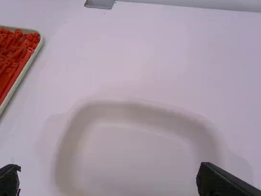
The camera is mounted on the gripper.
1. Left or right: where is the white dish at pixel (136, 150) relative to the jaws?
right
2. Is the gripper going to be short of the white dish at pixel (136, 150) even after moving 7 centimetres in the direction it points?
yes
